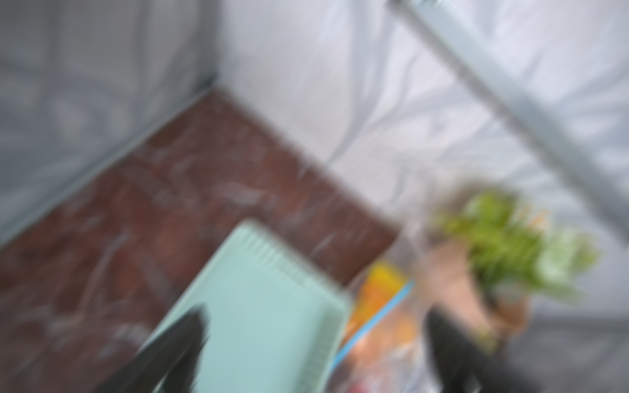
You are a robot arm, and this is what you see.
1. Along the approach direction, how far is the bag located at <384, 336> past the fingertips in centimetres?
22.1 cm
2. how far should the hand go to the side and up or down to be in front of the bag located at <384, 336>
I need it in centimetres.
right by 14.7 cm and down by 36.2 cm
